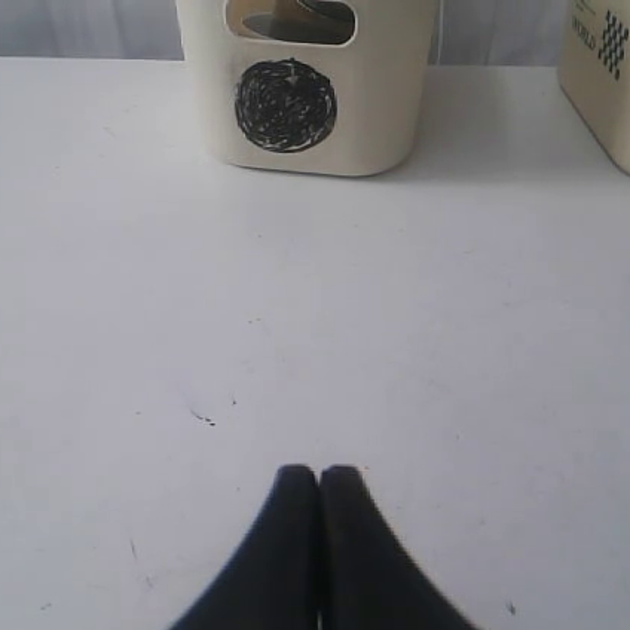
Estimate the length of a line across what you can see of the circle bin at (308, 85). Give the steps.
True size ≈ 14.7 cm
Opposite edges: (195, 87), (421, 87)
Size in pixels = 421 - 195 = 226 px
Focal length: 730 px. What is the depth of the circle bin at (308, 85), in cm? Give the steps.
Distance = focal length * true size / size in pixels = 730 * 14.7 / 226 = 47.5 cm
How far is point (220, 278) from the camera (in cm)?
41.4
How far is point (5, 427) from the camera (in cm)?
32.2
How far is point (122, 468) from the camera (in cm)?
30.5
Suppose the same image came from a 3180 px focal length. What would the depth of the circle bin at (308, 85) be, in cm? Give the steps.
Distance = focal length * true size / size in pixels = 3180 * 14.7 / 226 = 206.8 cm
